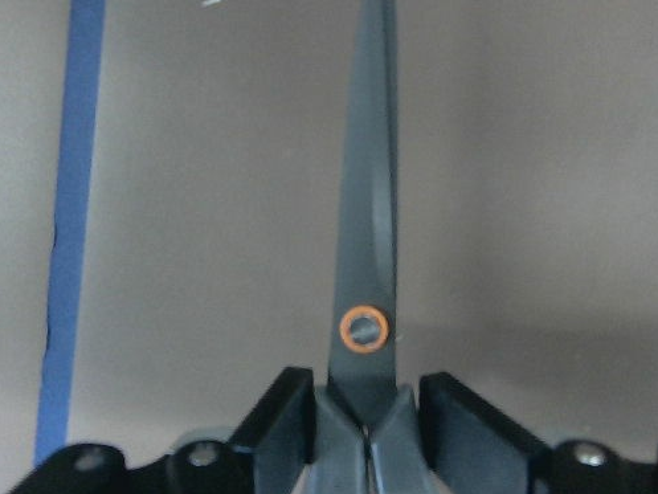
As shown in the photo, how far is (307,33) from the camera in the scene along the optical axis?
0.170 meters

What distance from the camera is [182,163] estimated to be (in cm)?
17.8

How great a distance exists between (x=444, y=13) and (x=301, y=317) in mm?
95

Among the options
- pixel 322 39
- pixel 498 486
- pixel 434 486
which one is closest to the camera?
pixel 498 486

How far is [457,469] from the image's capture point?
135 millimetres

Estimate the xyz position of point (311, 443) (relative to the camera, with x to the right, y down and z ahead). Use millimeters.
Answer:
(-4, 44, 140)

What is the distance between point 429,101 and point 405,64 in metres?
0.012

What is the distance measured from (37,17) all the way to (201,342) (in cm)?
10.7

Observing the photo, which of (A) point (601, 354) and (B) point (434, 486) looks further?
(A) point (601, 354)

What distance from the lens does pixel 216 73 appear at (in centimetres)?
17.4

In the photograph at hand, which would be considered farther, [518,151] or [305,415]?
[518,151]

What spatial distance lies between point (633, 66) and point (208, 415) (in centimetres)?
15.7

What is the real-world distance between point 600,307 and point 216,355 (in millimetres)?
112

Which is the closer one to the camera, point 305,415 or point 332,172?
point 305,415

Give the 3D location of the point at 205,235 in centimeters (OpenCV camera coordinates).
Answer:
(-3.7, -0.4, 18.1)

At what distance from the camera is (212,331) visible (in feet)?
0.604

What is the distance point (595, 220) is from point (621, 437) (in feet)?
0.209

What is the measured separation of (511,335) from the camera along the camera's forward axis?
17.9 cm

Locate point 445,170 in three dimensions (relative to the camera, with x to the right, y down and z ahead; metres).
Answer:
(0.033, -0.022, 0.173)

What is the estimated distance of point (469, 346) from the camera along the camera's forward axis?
0.592ft

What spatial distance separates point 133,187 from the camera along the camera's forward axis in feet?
0.591

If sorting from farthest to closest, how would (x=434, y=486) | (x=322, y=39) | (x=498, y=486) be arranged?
(x=322, y=39), (x=434, y=486), (x=498, y=486)

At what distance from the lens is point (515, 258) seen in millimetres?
176
